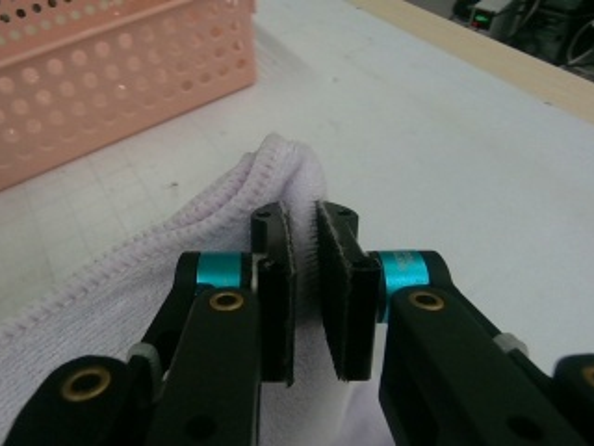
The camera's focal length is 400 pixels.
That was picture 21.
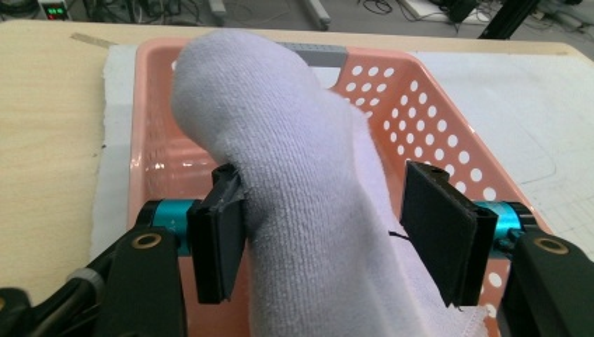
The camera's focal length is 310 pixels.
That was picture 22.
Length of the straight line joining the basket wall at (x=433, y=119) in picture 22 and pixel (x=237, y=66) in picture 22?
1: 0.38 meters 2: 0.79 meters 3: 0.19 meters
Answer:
3
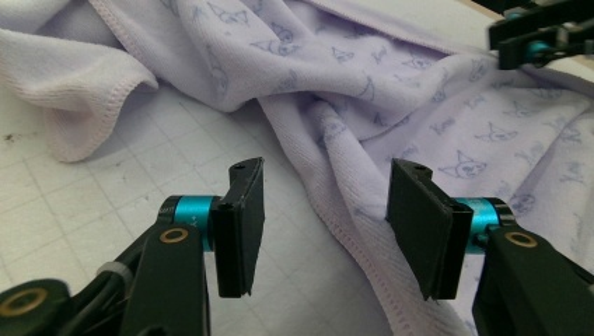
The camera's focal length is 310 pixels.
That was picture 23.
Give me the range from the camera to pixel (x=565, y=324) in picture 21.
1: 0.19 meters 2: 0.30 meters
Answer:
1
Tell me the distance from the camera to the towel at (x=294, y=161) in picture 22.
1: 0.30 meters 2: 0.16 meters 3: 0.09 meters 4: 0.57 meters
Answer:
3
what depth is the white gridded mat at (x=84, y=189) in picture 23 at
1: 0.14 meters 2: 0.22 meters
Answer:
1
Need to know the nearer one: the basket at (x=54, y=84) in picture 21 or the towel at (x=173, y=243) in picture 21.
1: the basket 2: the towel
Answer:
2
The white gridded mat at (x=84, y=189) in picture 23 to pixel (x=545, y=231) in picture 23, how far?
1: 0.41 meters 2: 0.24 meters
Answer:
2
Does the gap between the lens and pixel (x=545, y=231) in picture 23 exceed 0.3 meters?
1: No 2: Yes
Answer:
1
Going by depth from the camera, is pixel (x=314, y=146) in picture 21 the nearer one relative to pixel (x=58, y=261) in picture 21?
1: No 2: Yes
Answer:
1
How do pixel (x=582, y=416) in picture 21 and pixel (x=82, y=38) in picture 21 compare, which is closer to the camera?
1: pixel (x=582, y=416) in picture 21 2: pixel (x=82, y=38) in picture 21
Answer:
1
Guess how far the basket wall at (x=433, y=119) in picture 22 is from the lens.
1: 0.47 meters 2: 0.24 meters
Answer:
2
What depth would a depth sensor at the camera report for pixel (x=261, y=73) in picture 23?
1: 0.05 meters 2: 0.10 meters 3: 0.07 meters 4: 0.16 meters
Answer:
4
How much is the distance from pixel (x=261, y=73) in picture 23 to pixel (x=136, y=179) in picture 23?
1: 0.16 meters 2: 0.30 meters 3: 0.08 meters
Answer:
3
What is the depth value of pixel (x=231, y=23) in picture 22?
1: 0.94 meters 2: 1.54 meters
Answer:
2
